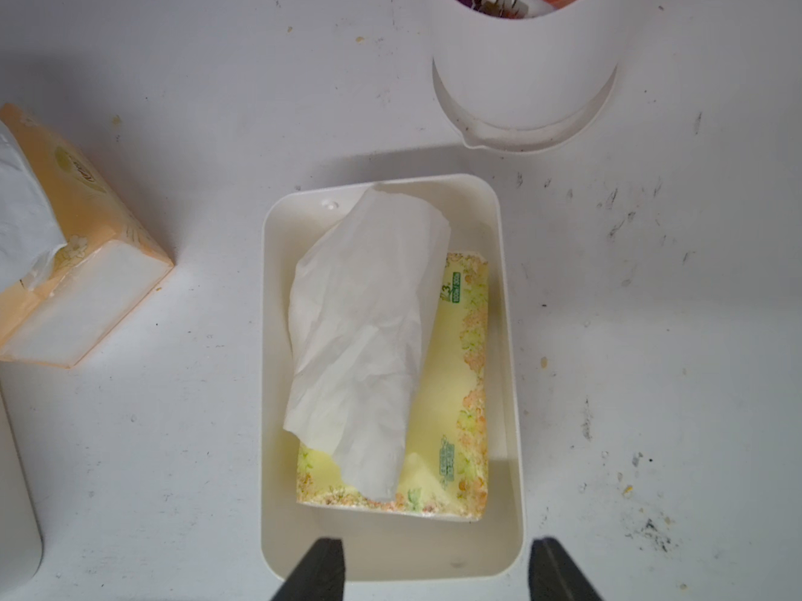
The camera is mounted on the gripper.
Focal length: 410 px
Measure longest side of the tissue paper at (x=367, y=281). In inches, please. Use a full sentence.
The estimated length of the tissue paper at (x=367, y=281) is 5 in.
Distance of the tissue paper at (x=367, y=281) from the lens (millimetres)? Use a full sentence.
The tissue paper at (x=367, y=281) has a depth from the camera of 190 mm.
